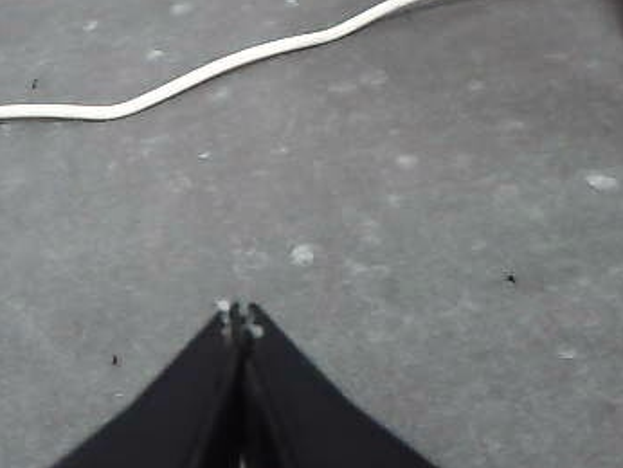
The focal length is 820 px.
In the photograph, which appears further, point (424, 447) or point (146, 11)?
point (146, 11)

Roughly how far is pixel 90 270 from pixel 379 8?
0.834 feet

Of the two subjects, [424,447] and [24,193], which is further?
[24,193]

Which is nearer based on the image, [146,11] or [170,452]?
[170,452]

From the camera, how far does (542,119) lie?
15.15 inches

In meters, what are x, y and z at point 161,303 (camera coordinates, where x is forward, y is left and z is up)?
(0.317, 0.058, -0.027)

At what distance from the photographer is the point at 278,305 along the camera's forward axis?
1.013ft

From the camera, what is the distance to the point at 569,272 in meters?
0.304

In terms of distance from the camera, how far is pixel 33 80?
493 mm

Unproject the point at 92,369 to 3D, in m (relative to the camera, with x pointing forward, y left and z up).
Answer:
(0.294, 0.079, -0.049)

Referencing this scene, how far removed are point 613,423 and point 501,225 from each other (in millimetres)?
96

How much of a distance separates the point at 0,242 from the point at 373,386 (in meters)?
0.188

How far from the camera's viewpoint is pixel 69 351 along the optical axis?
30.3 cm

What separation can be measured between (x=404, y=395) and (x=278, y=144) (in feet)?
0.541

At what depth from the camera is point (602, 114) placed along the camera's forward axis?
381 millimetres

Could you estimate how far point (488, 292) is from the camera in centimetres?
30.1

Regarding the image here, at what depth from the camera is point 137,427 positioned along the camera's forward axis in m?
0.091
